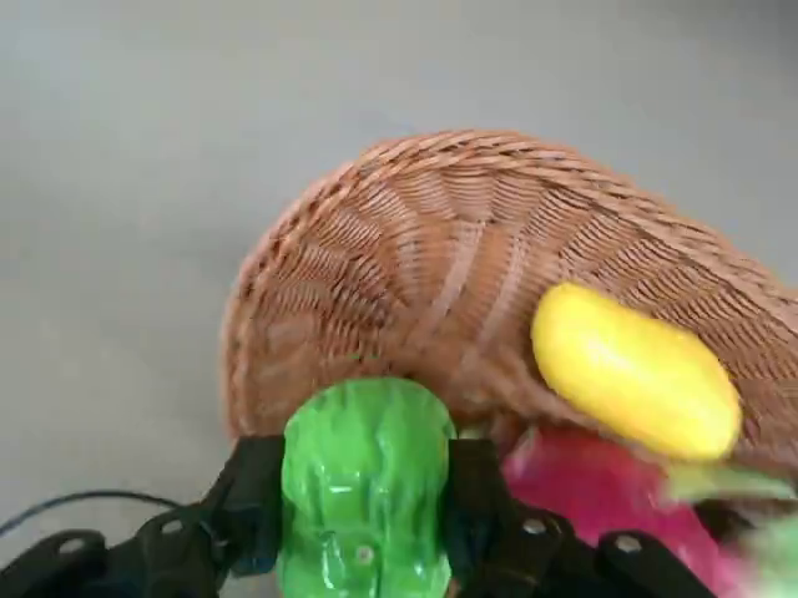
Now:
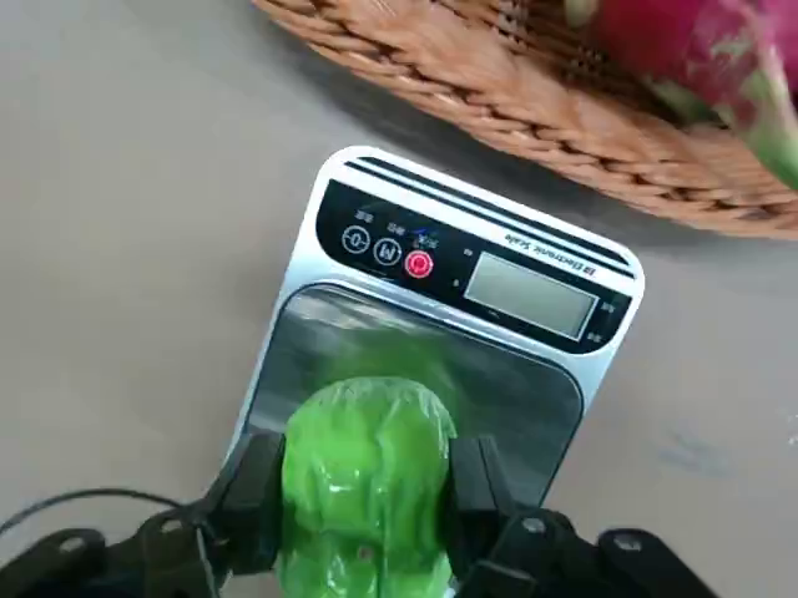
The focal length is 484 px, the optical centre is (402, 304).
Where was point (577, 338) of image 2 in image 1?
out of view
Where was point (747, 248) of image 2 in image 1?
out of view
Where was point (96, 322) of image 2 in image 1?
out of view
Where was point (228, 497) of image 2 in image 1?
on the gripper
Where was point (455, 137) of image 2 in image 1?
hidden
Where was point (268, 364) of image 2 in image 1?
out of view
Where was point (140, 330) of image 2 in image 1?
out of view
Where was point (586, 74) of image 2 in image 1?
hidden
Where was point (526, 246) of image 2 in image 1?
out of view
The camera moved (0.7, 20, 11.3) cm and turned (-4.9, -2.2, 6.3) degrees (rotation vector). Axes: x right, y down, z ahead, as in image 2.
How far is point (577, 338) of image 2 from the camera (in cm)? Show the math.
In image 1: out of view, so can't triangulate
Depth by eye ≈ 21.0 cm
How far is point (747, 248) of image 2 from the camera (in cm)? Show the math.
In image 1: out of view, so can't triangulate
Depth by eye ≈ 21.9 cm
